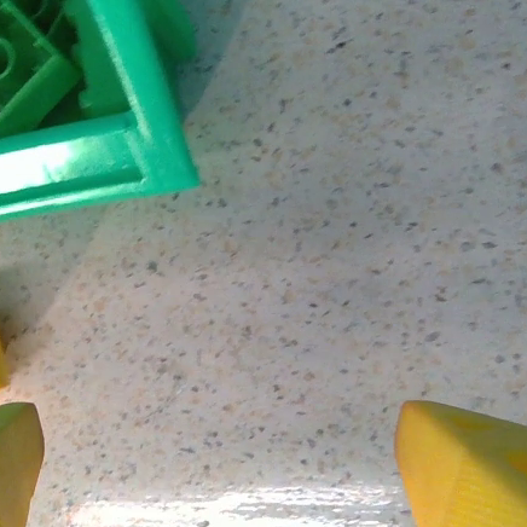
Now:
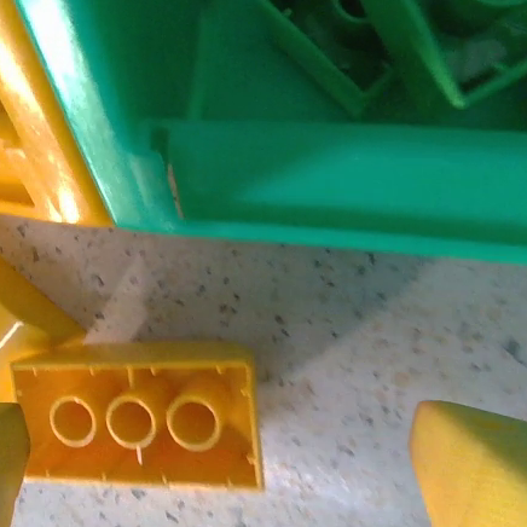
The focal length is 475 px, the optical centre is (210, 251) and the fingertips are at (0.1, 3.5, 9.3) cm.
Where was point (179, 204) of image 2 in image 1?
out of view
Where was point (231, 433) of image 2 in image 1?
out of view
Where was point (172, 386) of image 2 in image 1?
out of view
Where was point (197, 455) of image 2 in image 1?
out of view
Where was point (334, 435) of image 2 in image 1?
[71, 357]
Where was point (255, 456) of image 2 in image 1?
out of view
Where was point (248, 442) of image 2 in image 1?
out of view
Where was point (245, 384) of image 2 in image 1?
out of view
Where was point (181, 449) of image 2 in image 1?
out of view
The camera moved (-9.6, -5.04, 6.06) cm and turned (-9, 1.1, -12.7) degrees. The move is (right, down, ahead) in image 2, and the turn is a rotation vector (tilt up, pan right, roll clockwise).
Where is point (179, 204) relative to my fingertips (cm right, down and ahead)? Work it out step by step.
In image 1: out of view, so can't triangulate
Depth by eye ≈ 9.0 cm
Right of the camera = (x − centre x) × depth / focal length = (179 − 210) × 9.0 / 475 = -0.6 cm
Down from the camera = (y − centre y) × depth / focal length = (204 − 251) × 9.0 / 475 = -0.9 cm
From the fingertips = (right, down, depth) − fingertips = (-0.6, -0.9, 9.0) − (0.1, 3.5, 9.3) = (-0.7, -4.4, -0.3) cm
Would the fingertips close on that exact spot? no
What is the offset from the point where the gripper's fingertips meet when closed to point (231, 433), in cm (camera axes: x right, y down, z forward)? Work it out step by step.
In image 1: out of view, so can't triangulate
Depth by eye ≈ 11.1 cm
Right of the camera = (x − centre x) × depth / focal length = (231 − 210) × 11.1 / 475 = 0.5 cm
Down from the camera = (y − centre y) × depth / focal length = (433 − 251) × 11.1 / 475 = 4.3 cm
From the fingertips = (right, down, depth) − fingertips = (0.5, 4.3, 11.1) − (0.1, 3.5, 9.3) = (0.4, 0.8, 1.8) cm
Would the fingertips close on that exact spot? maybe
